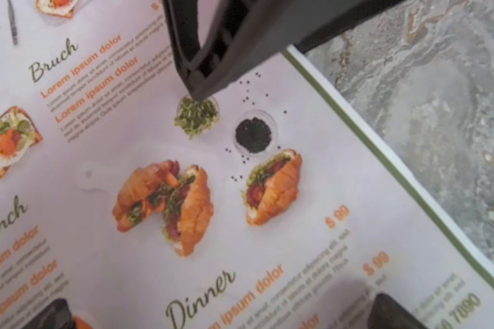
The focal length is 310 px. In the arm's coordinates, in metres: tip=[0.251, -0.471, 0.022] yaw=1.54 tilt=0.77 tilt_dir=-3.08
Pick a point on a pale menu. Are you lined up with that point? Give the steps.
Pale menu: at (13, 169)
Spot straight below the gripper: (224, 304)
Offset right in the picture ~ -0.085 m
Offset up in the picture ~ 0.045 m
Picture right, in the arm's axes = (cos(yaw), sin(yaw)) = (cos(1.54), sin(1.54)) = (0.031, 1.000)
Picture up, in the arm's axes = (-sin(yaw), cos(yaw)) = (-1.000, 0.031)
Move = offset right * picture right + offset up * picture up = -0.085 * (0.031, 1.000) + 0.045 * (-1.000, 0.031) = (-0.048, -0.084) m
Goal = tip + move = (0.251, -0.471) + (-0.048, -0.084) = (0.203, -0.555) m
Length of the move = sqrt((-0.048)**2 + (-0.084)**2) = 0.097 m
Lined up (within 0.02 m)? 0.097 >= 0.02, so no
